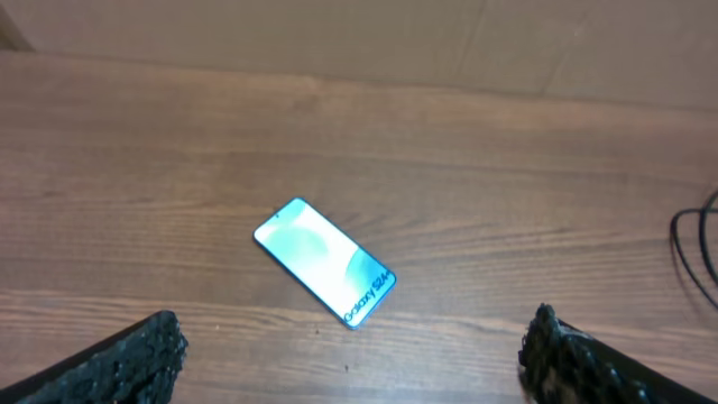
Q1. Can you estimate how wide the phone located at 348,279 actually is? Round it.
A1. Looks like 3 in.

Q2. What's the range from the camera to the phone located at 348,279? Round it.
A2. Estimated at 16 in.

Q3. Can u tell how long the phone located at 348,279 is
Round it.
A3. Probably 6 in.

